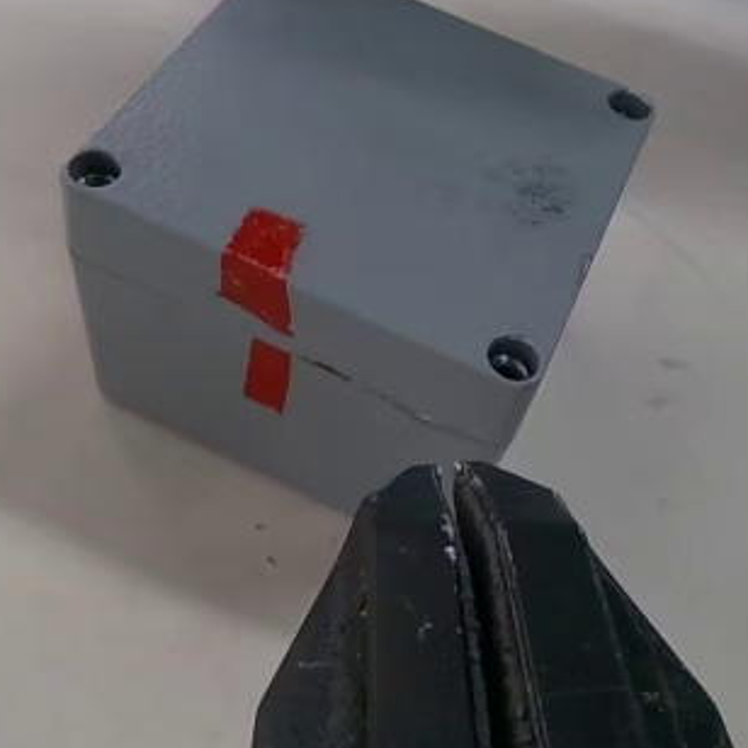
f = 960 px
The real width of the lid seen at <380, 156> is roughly 3 inches.
